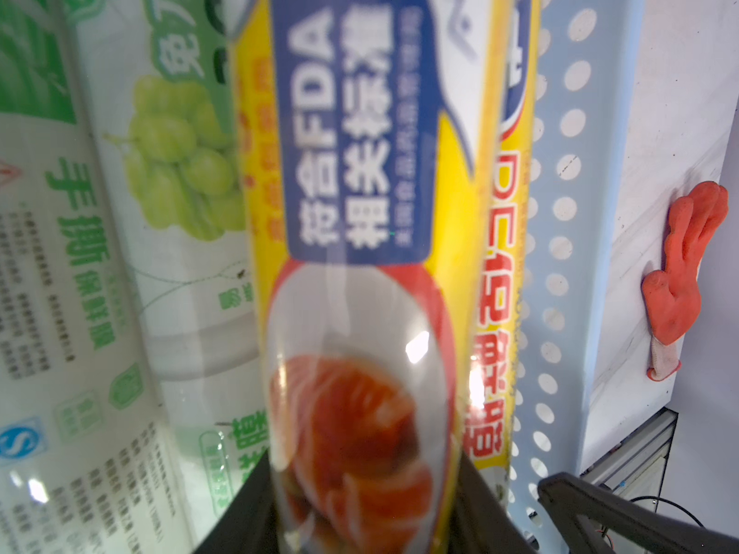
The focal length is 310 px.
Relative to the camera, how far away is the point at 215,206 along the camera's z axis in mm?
83

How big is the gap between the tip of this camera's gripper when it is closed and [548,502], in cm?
10.4

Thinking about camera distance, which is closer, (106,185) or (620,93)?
(106,185)

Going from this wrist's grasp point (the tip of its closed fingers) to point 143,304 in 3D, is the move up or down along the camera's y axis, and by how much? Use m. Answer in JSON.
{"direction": "up", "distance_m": 0.043}

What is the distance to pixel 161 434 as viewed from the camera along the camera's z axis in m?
0.093

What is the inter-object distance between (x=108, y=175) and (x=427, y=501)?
0.327ft

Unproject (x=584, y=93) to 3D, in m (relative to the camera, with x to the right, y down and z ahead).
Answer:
(0.079, -0.063, 0.113)

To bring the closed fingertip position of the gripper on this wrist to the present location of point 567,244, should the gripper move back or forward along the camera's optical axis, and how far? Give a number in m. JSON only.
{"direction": "forward", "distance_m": 0.033}

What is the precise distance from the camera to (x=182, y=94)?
0.074 meters

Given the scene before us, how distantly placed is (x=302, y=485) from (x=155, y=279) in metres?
0.061

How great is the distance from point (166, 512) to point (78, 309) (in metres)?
0.065

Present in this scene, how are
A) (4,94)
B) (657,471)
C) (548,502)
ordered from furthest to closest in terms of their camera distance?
(657,471), (548,502), (4,94)

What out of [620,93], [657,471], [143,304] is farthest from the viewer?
[657,471]

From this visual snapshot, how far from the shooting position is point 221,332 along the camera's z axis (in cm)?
9.1

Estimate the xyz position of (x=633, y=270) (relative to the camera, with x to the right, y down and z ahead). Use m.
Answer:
(0.278, -0.006, 0.327)

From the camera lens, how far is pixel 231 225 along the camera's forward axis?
0.086 metres

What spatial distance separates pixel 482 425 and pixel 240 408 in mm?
78

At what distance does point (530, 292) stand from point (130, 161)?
15.4 cm

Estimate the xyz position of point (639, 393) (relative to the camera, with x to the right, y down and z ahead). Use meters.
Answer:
(0.348, 0.141, 0.404)

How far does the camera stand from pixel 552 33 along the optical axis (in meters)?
0.118

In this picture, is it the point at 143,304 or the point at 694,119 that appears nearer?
the point at 143,304

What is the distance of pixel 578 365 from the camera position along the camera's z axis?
13.4 cm

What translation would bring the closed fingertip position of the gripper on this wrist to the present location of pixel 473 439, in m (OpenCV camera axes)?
(0.034, 0.001, 0.008)

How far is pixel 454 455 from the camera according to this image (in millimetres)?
65

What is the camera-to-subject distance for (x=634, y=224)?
0.307 metres

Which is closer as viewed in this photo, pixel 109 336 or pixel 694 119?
pixel 109 336

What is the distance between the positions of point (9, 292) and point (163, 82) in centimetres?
5.4
